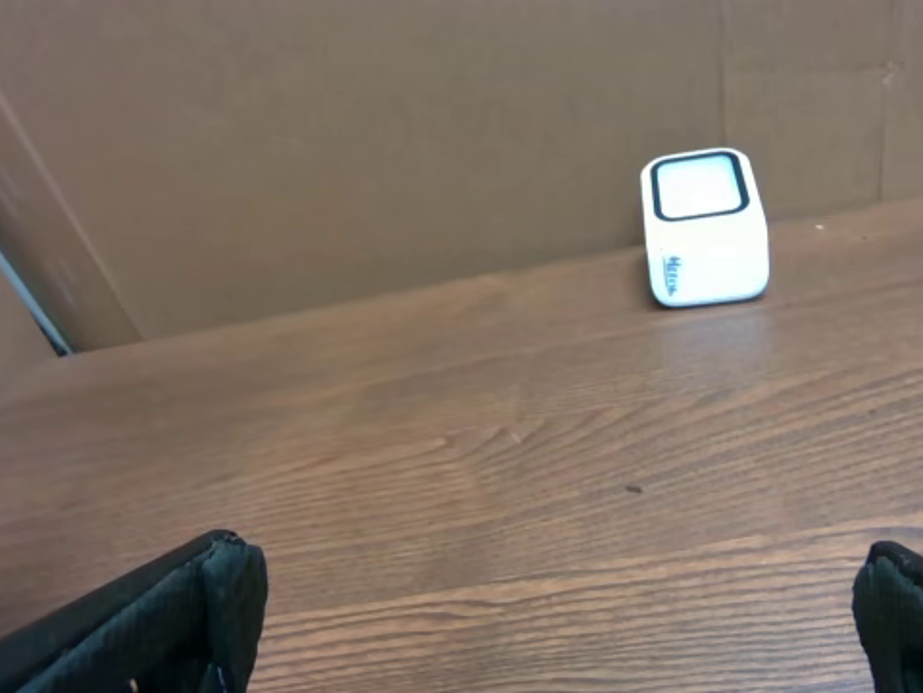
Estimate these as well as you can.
how wide the scanner is? I need it in centimeters.
Answer:
9.0cm
